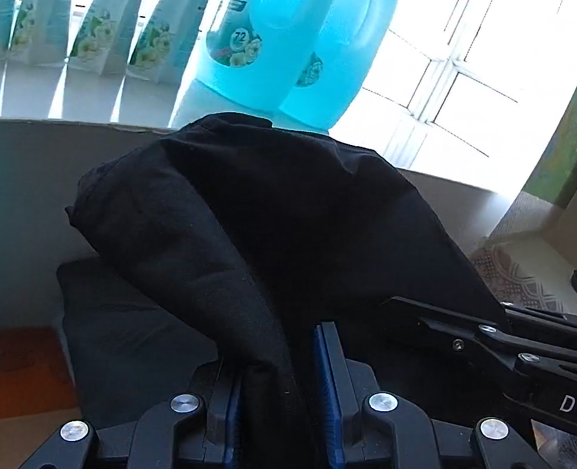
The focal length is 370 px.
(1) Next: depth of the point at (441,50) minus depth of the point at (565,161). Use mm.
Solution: By about 601 mm.
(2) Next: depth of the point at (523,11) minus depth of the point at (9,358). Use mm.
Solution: By about 1135 mm.
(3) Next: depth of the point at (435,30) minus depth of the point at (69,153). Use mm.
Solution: By about 1291 mm.
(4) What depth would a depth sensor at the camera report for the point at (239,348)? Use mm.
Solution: It's about 95 mm away.
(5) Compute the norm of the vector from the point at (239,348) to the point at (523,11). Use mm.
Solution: Close to 2133 mm.
